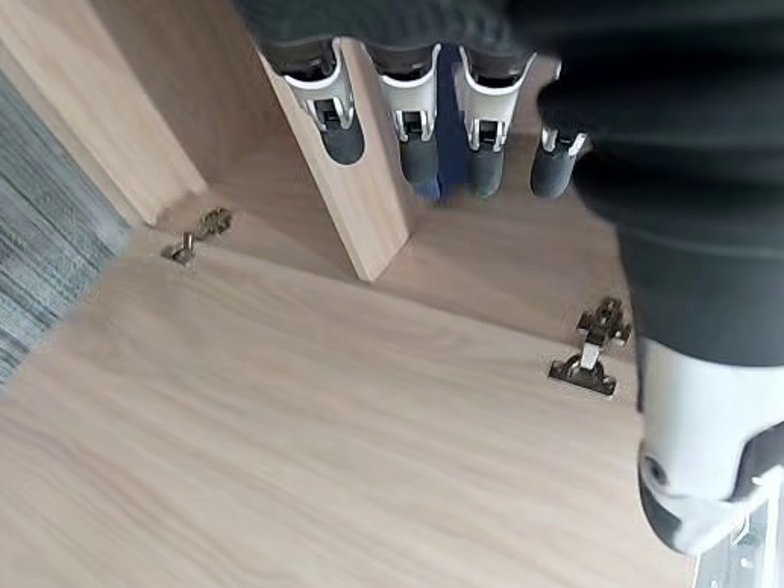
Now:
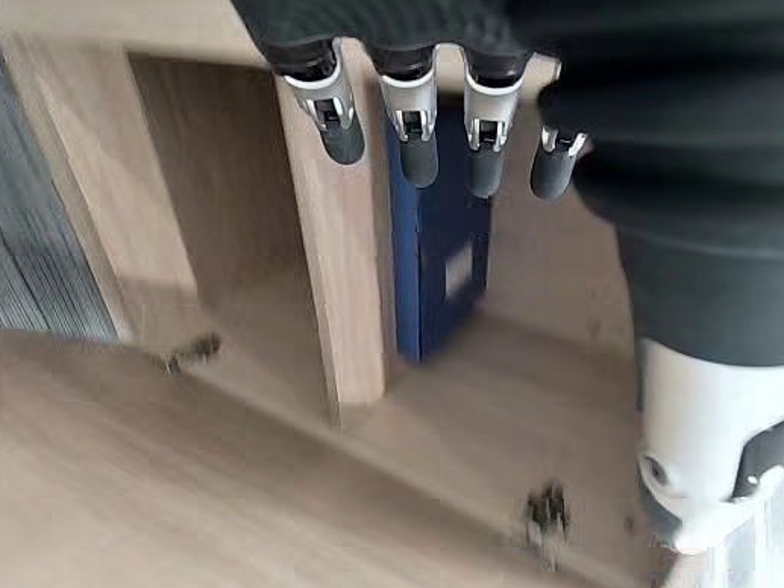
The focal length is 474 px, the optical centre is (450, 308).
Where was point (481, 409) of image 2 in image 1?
[516, 238]
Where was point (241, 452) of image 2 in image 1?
[277, 320]
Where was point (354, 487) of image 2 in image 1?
[394, 335]
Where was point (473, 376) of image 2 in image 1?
[503, 205]
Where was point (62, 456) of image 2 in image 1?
[112, 351]
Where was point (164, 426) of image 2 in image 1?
[197, 308]
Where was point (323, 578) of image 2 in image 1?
[381, 421]
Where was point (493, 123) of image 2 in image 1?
on the gripper
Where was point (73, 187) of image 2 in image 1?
[20, 69]
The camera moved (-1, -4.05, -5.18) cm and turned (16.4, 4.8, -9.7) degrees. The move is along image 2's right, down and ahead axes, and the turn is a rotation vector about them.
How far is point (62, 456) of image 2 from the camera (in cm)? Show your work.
In image 1: (112, 351)
Lens distortion: small
With the camera's turn undone = (112, 351) rotated by (-16.4, -4.8, 9.7) degrees = (12, 432)
Parallax in x = 12 - 62 = -50 px
Pixels from centre = 12 - 450 = -438 px
Depth = (focal length * move right - pixels from centre * move ahead) / parallax = (474 * (-1) - (-438) * (-5.18)) / (-50) = (-474 - 2268.84) / (-50) = -2742.84 / (-50) = 54.9 cm
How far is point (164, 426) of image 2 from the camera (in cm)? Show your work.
In image 1: (197, 308)
Lens distortion: small
With the camera's turn undone = (197, 308) rotated by (-16.4, -4.8, 9.7) degrees = (127, 400)
Parallax in x = 127 - 164 = -37 px
Pixels from centre = 127 - 450 = -323 px
Depth = (focal length * move right - pixels from centre * move ahead) / parallax = (474 * (-1) - (-323) * (-5.18)) / (-37) = (-474 - 1673.14) / (-37) = -2147.14 / (-37) = 58.0 cm
